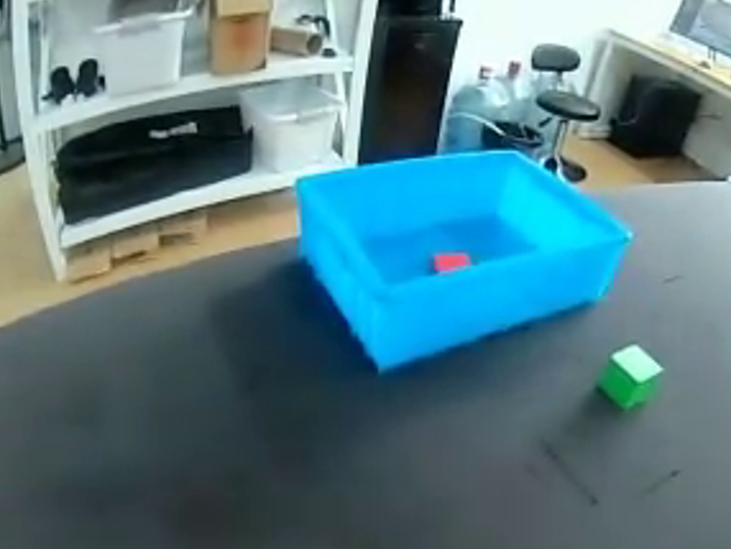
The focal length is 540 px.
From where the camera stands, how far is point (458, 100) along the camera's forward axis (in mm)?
2265

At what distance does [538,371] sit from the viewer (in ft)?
1.19

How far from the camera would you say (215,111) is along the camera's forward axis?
1947 millimetres

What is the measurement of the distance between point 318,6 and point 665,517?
2158 millimetres

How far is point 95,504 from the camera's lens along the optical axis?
27.5cm

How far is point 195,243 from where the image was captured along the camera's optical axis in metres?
1.81

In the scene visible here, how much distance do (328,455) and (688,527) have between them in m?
0.23

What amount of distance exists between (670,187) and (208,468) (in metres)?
0.69

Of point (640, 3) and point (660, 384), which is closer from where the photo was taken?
point (660, 384)

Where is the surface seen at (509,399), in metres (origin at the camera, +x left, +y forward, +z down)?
(-0.095, 0.341, 0.083)

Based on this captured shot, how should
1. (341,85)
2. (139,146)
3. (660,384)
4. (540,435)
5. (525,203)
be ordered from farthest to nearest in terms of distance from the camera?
(341,85), (139,146), (525,203), (660,384), (540,435)

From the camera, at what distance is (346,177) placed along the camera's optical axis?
1.467 ft

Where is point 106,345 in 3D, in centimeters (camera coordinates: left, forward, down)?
(20.7, 38.5, 4.3)

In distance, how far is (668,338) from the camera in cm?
40.0

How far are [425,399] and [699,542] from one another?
0.650 feet

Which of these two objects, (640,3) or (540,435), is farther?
(640,3)

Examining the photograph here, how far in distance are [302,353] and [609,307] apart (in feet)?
0.86

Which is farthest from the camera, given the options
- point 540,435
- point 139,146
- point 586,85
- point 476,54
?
point 586,85

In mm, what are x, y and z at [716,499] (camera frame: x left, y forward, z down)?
(-219, 266, 141)

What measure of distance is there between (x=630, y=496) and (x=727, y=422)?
0.12m

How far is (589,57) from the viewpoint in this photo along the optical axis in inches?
99.81

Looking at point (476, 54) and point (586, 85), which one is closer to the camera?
point (476, 54)

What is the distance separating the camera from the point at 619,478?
0.934 ft
